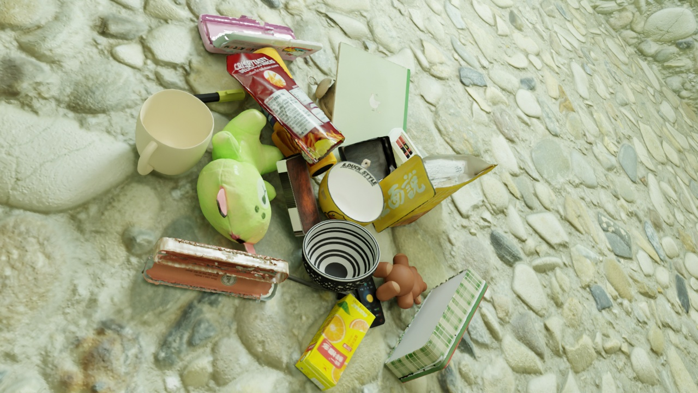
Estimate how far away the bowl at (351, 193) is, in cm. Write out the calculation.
Opposite edges: (318, 194), (383, 194)
Physical size ≈ 11.3 cm
Size in pixels = 383 - 318 = 65 px
Focal length ≈ 500 px
Depth = focal length * physical size / size in pixels = 500 * 11.3 / 65 = 86.9 cm
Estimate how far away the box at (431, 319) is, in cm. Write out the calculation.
Opposite edges: (472, 270), (401, 382)
Physical size ≈ 21.8 cm
Size in pixels = sqrt((472 - 401)^2 + (382 - 270)^2) = 133 px
Depth = focal length * physical size / size in pixels = 500 * 21.8 / 133 = 82.0 cm
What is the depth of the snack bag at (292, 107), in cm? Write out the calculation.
Opposite edges: (241, 53), (329, 152)
Physical size ≈ 21.1 cm
Size in pixels = sqrt((329 - 241)^2 + (152 - 53)^2) = 132 px
Depth = focal length * physical size / size in pixels = 500 * 21.1 / 132 = 79.9 cm
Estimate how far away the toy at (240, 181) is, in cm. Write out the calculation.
Opposite edges: (254, 109), (226, 238)
Physical size ≈ 19.4 cm
Size in pixels = sqrt((254 - 226)^2 + (238 - 109)^2) = 132 px
Depth = focal length * physical size / size in pixels = 500 * 19.4 / 132 = 73.5 cm
